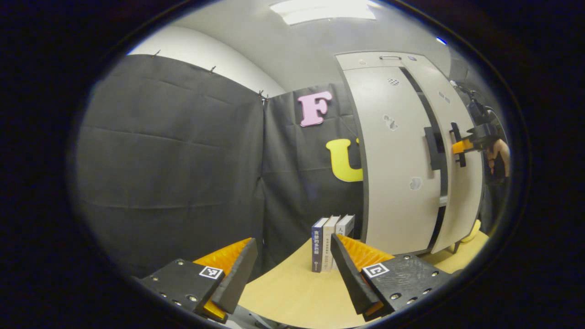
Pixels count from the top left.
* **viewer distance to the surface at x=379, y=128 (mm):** 413
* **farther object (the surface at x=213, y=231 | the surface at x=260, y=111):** surface at x=260, y=111
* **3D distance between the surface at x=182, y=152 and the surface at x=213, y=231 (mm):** 587
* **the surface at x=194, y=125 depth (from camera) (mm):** 726
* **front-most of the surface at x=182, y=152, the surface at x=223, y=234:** surface at x=182, y=152
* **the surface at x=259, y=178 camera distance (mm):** 1224
